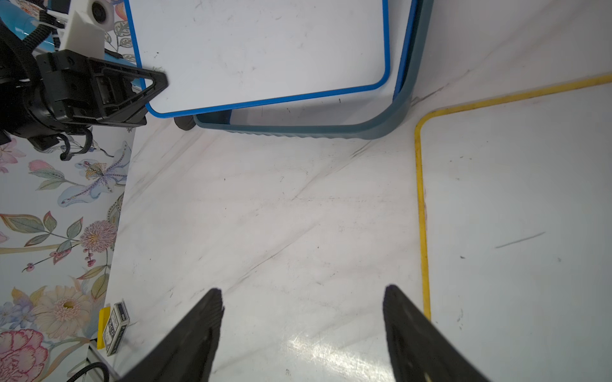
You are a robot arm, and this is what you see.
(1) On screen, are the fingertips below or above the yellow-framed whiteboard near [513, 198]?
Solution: Below
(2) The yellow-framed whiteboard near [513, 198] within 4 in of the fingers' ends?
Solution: No
